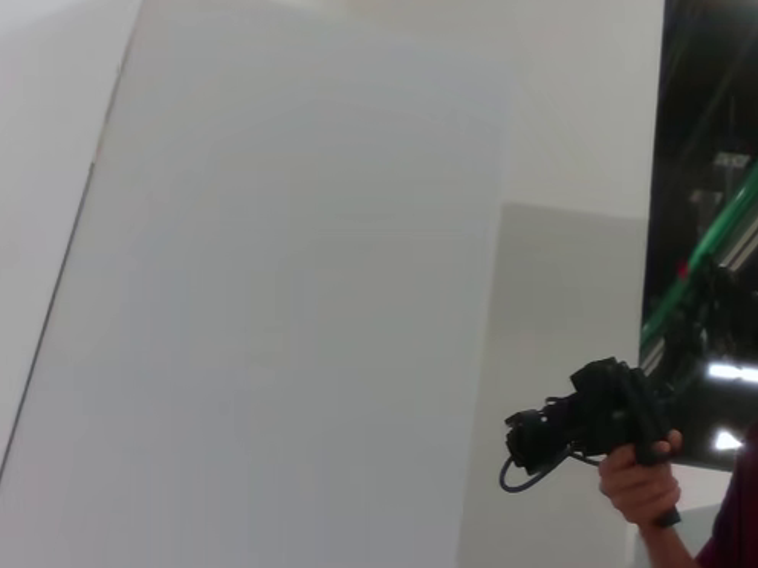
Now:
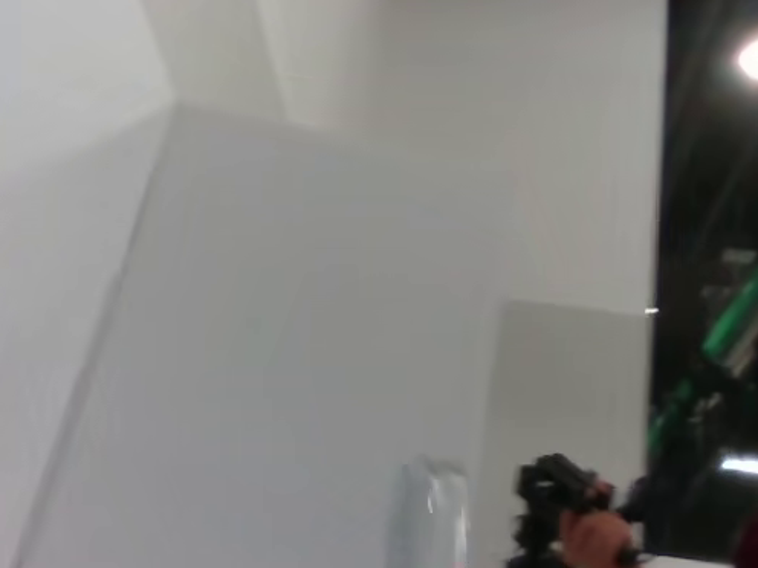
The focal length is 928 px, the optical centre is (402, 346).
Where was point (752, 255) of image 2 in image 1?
[745, 160]
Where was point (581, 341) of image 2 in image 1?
[575, 248]
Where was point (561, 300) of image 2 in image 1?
[556, 205]
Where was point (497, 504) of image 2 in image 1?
[487, 413]
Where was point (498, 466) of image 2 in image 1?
[489, 375]
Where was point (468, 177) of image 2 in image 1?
[470, 68]
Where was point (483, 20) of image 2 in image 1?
out of view
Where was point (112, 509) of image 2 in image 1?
[95, 421]
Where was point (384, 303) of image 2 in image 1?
[381, 204]
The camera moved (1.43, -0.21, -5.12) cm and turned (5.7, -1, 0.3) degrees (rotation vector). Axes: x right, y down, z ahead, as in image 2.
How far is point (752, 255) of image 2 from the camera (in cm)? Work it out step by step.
Same point in image 1: (745, 160)
Lens distortion: small
Without the rotation = (745, 160) rotated by (-5.7, 1, -0.3) degrees = (758, 252)
Shift in x = 758 − 752 = 6 px, too small to triangulate
Depth ≈ 652.7 cm
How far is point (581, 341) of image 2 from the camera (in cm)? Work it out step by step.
Same point in image 1: (575, 248)
Lens distortion: small
Without the rotation = (575, 248) rotated by (-5.7, 1, -0.3) degrees = (591, 340)
Shift in x = 591 − 581 = 10 px
Pixels from centre = 591 − 402 = 189 px
Depth = (focal length × move right − pixels from centre × move ahead) ÷ shift = (928 × 1.43 − 189 × (-5.12)) ÷ 10 = (1327.04 − (-967.68)) ÷ 10 = 2294.72 ÷ 10 = 229.5 cm
